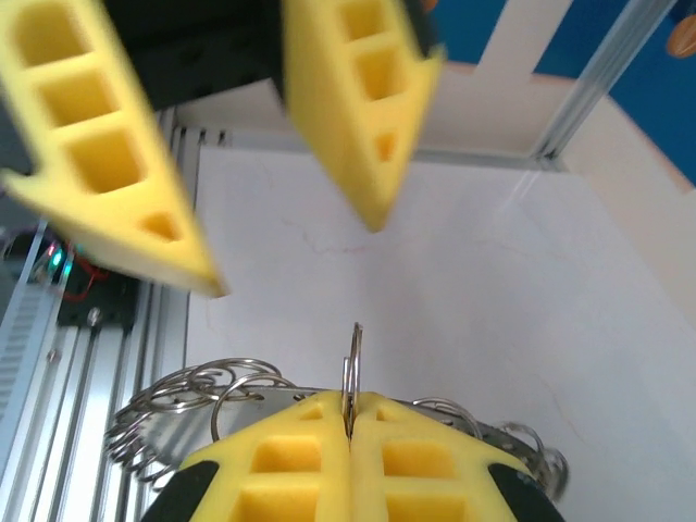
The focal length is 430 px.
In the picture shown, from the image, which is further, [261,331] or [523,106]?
[523,106]

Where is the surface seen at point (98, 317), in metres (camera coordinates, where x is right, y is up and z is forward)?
(-0.251, -0.057, 0.430)

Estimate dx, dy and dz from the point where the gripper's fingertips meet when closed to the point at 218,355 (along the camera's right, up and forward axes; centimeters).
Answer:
(-13.4, -6.4, 34.9)

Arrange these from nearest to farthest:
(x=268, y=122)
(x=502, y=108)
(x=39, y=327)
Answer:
(x=39, y=327) → (x=268, y=122) → (x=502, y=108)

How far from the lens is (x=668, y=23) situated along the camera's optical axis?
66.0cm

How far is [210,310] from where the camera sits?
0.472 meters

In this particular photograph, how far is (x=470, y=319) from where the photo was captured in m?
0.542

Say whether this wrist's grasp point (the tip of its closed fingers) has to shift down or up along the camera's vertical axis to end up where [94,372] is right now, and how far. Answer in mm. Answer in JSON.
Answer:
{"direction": "down", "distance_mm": 73}

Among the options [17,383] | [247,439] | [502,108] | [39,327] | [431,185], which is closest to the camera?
[247,439]

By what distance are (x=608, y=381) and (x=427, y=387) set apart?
9.58 inches

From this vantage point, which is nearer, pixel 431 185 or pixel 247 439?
pixel 247 439

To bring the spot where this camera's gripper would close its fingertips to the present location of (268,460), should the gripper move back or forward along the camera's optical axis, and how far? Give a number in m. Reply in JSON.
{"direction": "back", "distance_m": 0.023}

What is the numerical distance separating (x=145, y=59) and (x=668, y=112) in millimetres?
797

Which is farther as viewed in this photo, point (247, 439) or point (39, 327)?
point (39, 327)

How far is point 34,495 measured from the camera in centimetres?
33.9

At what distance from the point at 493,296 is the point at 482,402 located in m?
0.156

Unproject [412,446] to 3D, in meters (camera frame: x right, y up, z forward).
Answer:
(0.011, -0.031, 0.071)

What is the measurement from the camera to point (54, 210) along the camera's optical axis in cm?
7.1

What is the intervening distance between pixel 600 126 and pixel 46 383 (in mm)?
914

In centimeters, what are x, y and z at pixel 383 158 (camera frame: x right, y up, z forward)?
(0.8, 2.1, 8.9)

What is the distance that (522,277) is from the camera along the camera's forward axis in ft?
1.996

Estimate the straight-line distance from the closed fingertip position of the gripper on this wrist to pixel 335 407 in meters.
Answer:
0.013

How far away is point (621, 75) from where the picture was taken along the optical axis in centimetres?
73.9

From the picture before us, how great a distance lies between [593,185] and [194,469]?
35.30 inches

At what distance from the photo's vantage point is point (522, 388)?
1.626 feet

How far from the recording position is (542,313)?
0.575 m

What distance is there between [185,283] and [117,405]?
0.383 metres
